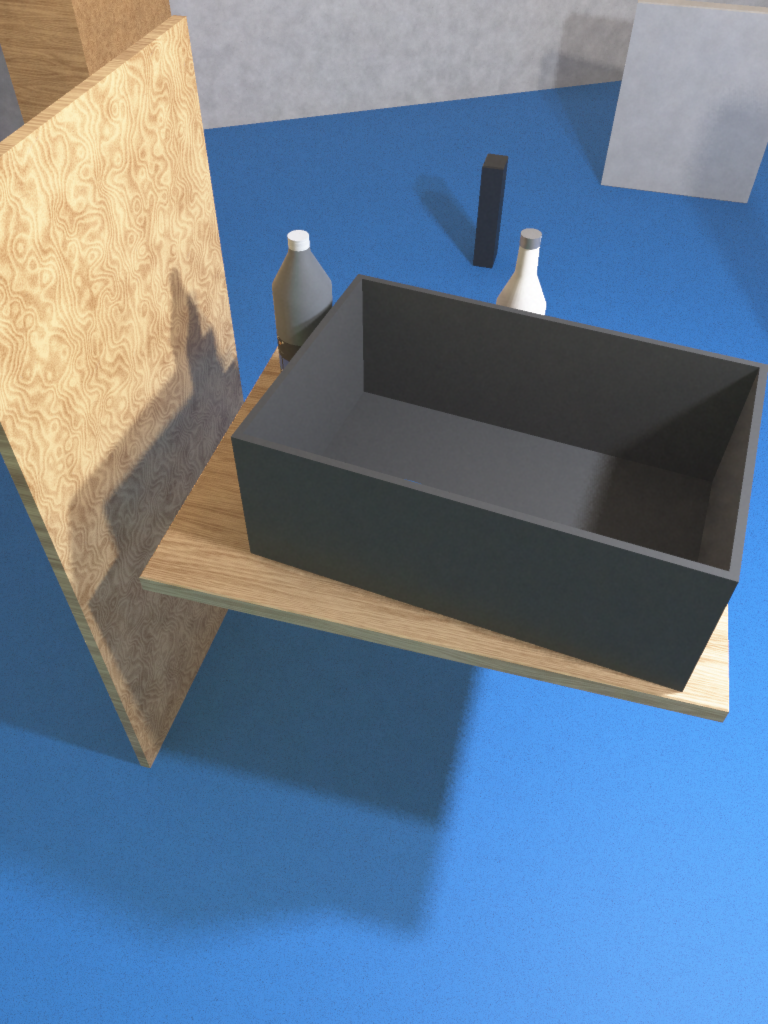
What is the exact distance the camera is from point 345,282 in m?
2.794

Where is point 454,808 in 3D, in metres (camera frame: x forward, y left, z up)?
(1.566, -0.132, -0.555)

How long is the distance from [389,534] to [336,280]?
1947 millimetres

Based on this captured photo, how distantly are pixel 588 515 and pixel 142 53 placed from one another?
88.1cm

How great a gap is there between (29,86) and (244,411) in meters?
1.185

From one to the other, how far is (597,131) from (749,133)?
784 millimetres

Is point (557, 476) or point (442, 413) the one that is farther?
point (442, 413)

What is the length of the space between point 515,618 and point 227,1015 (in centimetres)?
83.3

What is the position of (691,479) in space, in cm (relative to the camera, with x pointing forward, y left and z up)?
(128.5, -47.2, 5.0)

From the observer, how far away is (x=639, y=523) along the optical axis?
48.10 inches

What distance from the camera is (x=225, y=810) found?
156.0 cm

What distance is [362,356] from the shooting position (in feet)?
4.488

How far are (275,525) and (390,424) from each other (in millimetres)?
338

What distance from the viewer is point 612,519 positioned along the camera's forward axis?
1.227 metres

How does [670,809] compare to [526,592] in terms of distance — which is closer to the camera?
[526,592]

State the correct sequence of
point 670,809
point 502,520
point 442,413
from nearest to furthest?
point 502,520
point 442,413
point 670,809

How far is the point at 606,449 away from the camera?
1.315 m

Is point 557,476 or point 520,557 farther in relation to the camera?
point 557,476

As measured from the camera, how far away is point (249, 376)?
2447 millimetres

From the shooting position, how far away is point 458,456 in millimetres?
1316

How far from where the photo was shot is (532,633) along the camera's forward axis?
1.065 metres

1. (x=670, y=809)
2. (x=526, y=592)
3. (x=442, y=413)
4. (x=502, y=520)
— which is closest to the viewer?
(x=502, y=520)

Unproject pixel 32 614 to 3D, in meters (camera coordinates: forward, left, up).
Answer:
(1.862, 0.782, -0.228)
